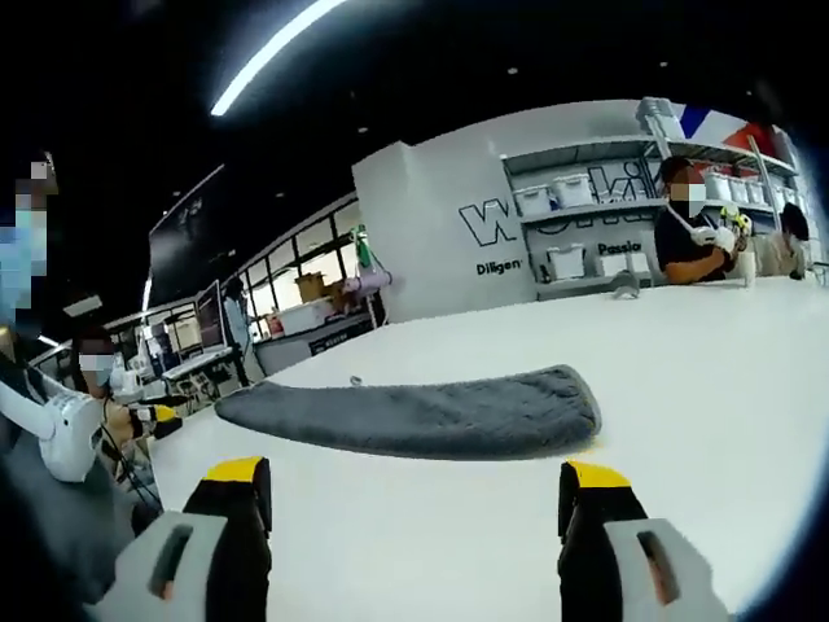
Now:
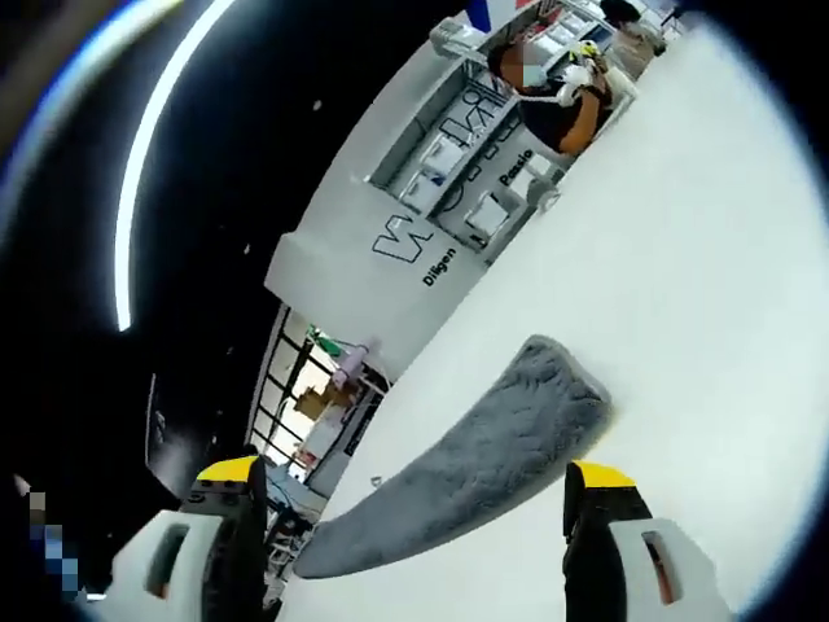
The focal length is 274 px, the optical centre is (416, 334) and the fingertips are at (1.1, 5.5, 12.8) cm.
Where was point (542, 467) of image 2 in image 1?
[532, 443]
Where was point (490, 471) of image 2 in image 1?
[487, 425]
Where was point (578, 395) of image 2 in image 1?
[586, 414]
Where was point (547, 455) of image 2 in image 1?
[544, 437]
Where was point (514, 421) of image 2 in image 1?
[521, 406]
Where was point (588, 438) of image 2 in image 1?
[576, 445]
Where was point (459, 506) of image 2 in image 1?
[447, 436]
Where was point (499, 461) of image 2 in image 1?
[497, 423]
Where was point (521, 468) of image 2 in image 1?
[517, 436]
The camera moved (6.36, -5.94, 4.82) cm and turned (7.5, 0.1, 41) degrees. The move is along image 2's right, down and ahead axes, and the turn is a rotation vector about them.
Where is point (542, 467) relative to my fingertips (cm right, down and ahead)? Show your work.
Match in image 1: (532, 443)
Lens distortion: too large to triangulate
Estimated depth ≈ 15.6 cm
Right of the camera ≈ 8.5 cm
Down from the camera ≈ 9.0 cm
From the fingertips = (right, down, depth) - fingertips = (8.5, 9.0, 15.6) - (1.1, 5.5, 12.8) = (7.4, 3.5, 2.8) cm
Between the fingers? no
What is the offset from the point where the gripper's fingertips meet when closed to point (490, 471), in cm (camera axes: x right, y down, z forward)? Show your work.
Match in image 1: (487, 425)
Lens distortion: too large to triangulate
Estimated depth ≈ 19.9 cm
Right of the camera ≈ 6.1 cm
Down from the camera ≈ 11.2 cm
From the fingertips = (right, down, depth) - fingertips = (6.1, 11.2, 19.9) - (1.1, 5.5, 12.8) = (5.0, 5.7, 7.1) cm
Between the fingers? no
